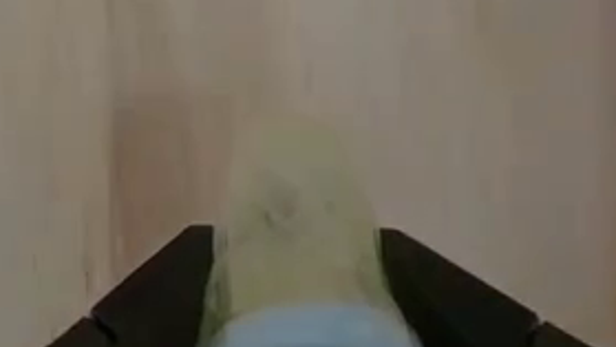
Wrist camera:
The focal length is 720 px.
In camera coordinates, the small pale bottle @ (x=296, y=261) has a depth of 81 millimetres.
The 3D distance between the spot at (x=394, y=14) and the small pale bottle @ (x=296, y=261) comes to 119 millimetres.
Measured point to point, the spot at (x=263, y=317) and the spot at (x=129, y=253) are 122 millimetres apart.
